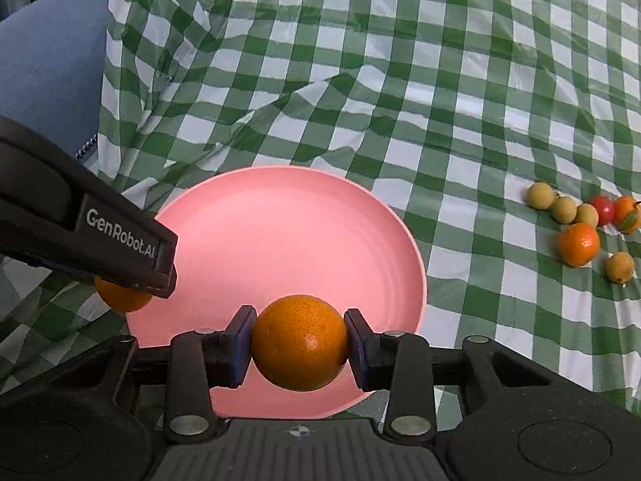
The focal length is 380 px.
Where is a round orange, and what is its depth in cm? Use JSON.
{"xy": [298, 344], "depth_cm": 11.2}
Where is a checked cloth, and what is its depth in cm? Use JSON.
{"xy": [406, 42], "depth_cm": 41.8}
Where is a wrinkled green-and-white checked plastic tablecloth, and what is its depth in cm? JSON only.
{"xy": [431, 42], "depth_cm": 40.7}
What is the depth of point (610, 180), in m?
0.328
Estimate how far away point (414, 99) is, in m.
0.408
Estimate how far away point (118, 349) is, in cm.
8.3
